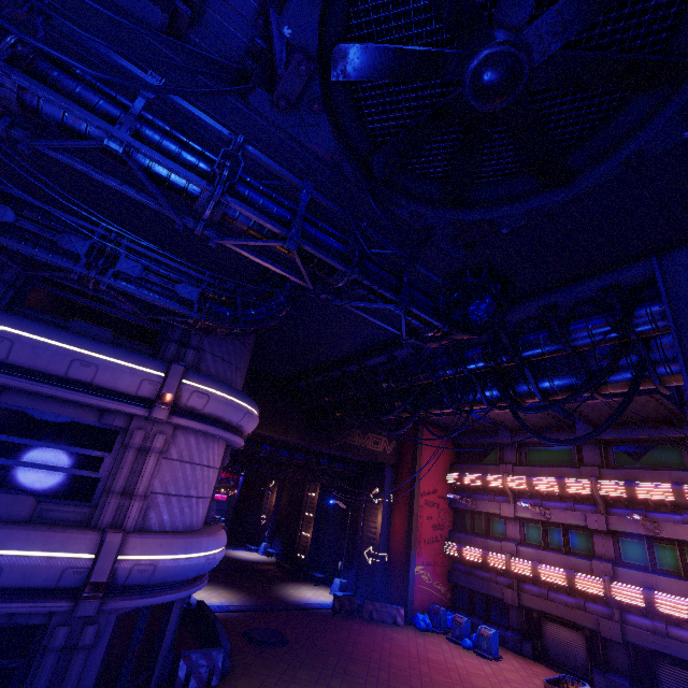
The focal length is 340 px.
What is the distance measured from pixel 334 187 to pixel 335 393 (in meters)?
12.8

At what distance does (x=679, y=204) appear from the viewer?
6840 millimetres

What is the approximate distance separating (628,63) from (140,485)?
1333 cm

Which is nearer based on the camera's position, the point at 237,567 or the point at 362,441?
the point at 362,441

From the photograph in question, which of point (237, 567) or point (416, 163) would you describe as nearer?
point (416, 163)

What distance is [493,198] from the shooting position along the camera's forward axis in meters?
6.41

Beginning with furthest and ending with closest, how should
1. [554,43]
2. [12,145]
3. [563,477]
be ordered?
[563,477]
[12,145]
[554,43]

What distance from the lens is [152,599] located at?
9289 mm

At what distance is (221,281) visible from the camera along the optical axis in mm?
12156

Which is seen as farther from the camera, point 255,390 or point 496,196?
point 255,390

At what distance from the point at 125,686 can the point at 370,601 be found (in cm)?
1520

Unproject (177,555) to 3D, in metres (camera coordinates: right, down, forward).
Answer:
(-4.67, 5.94, 9.68)

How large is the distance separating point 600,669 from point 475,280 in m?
21.4

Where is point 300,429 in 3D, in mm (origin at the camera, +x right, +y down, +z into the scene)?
(-2808, 5512, 22188)

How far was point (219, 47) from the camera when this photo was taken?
5.56m

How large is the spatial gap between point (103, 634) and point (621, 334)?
50.2ft

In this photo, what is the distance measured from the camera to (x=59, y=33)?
5.73 m

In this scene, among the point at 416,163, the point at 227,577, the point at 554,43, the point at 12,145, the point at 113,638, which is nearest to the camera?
the point at 554,43

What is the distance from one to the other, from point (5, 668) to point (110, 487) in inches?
160

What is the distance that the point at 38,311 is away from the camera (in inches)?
386

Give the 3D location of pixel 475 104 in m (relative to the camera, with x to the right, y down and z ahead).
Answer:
(1.80, -3.28, 4.71)

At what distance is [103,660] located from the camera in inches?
359

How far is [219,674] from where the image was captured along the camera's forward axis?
38.9ft
